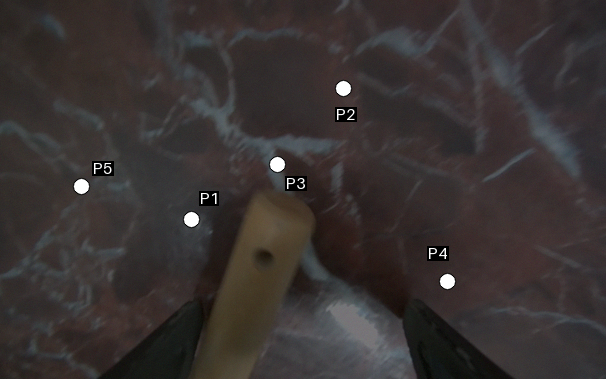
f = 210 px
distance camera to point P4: 95 millimetres
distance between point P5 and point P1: 46 millimetres
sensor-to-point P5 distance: 87 millimetres
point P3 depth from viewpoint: 86 millimetres
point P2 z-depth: 81 millimetres
